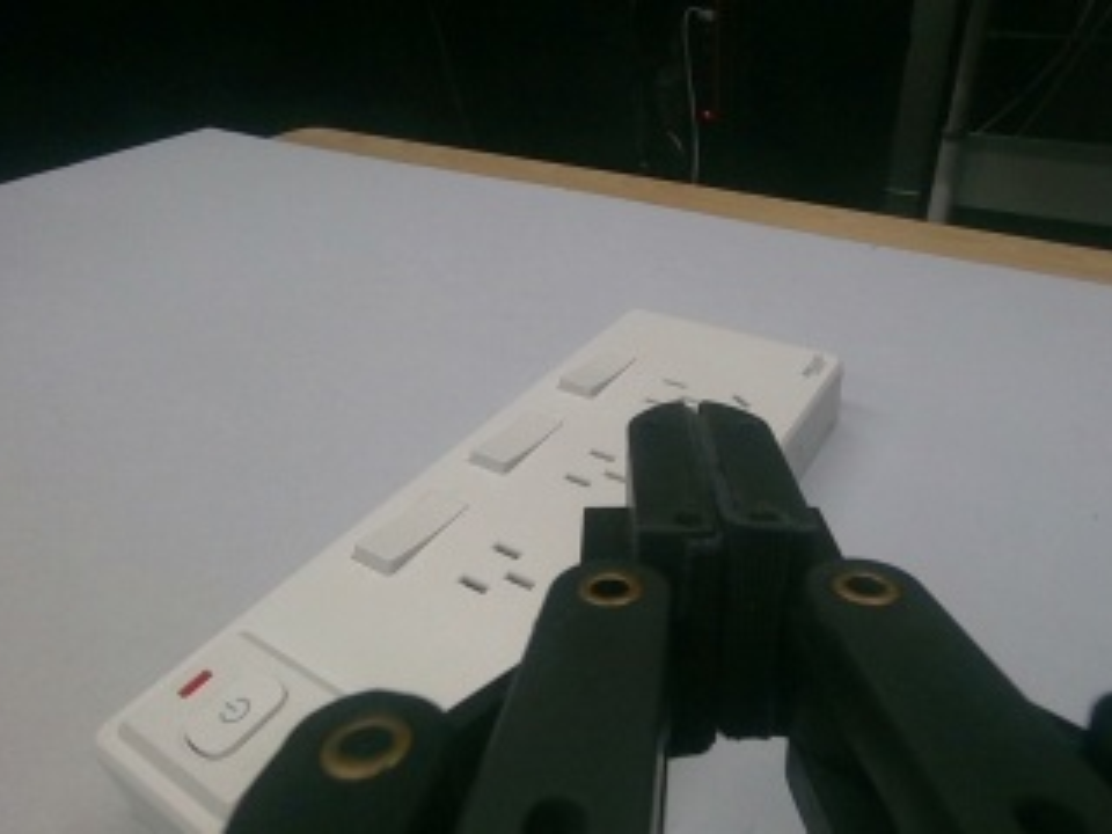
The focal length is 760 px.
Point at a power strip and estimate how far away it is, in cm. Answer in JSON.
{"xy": [404, 613], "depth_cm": 17.6}
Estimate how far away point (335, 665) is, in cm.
16.4
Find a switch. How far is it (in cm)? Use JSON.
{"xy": [387, 547], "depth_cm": 18.9}
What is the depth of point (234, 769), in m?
0.143
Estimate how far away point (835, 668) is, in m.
0.064
